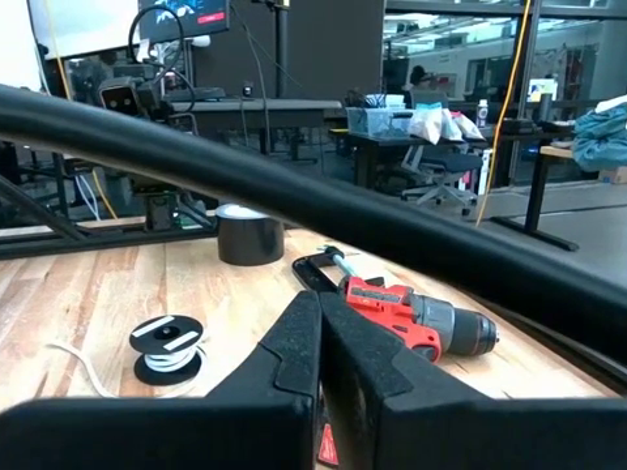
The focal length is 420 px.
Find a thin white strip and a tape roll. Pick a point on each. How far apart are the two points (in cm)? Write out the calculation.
Thin white strip: at (163, 320), depth ≈ 41.2 cm
Tape roll: at (251, 234), depth ≈ 61.7 cm
Difference across the image ≈ 11.2 cm
Depth difference = 61.7 - 41.2 = 20.5 cm
Distance = √(difference across the image² + depth difference²) = √(11.2² + 20.5²) = 23.4 cm
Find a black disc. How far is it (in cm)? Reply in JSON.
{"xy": [158, 379], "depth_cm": 38.0}
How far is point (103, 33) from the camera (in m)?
3.159
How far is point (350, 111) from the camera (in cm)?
264.9
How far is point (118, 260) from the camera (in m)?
0.665
